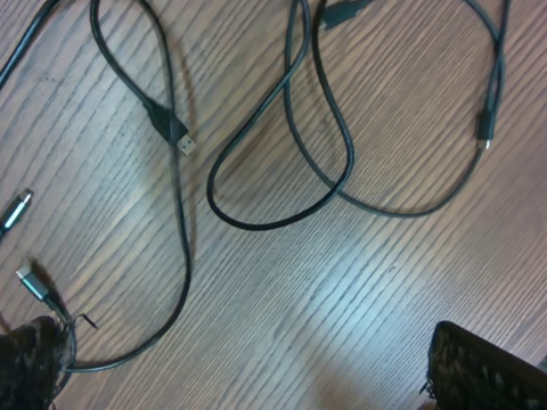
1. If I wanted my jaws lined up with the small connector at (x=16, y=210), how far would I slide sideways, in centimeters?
17.1 left
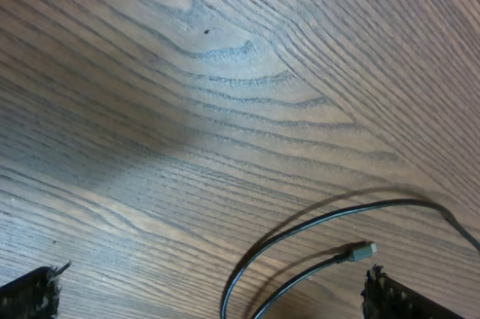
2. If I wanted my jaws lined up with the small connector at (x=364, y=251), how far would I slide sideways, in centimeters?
12.9 right
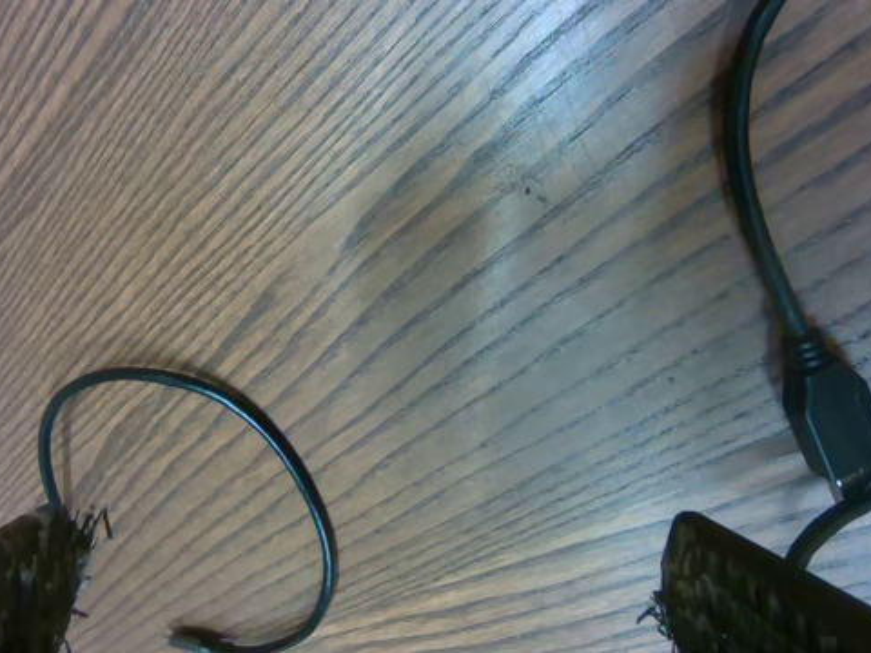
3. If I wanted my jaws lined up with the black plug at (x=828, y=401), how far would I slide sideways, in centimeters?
10.1 right
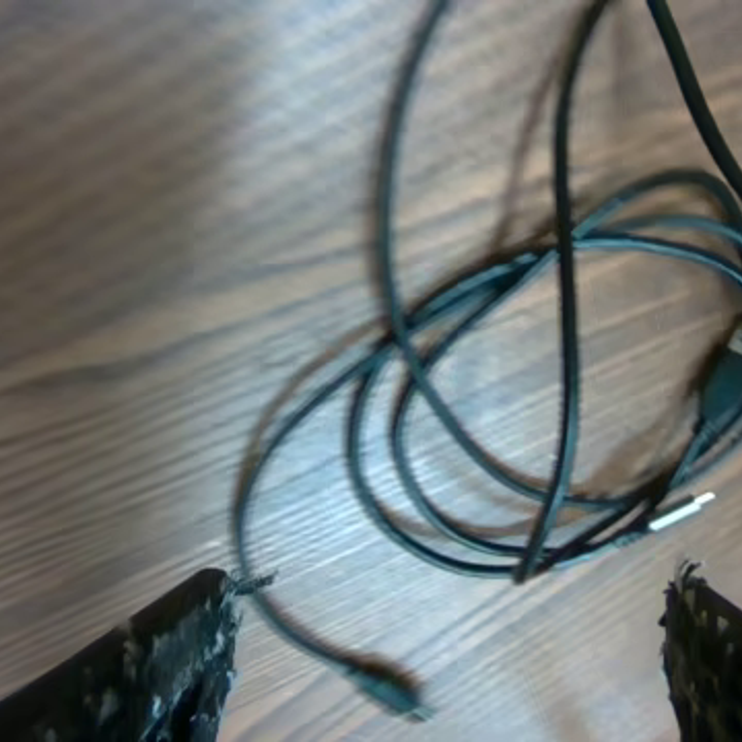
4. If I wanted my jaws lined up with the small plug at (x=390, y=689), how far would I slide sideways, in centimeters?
3.0 left
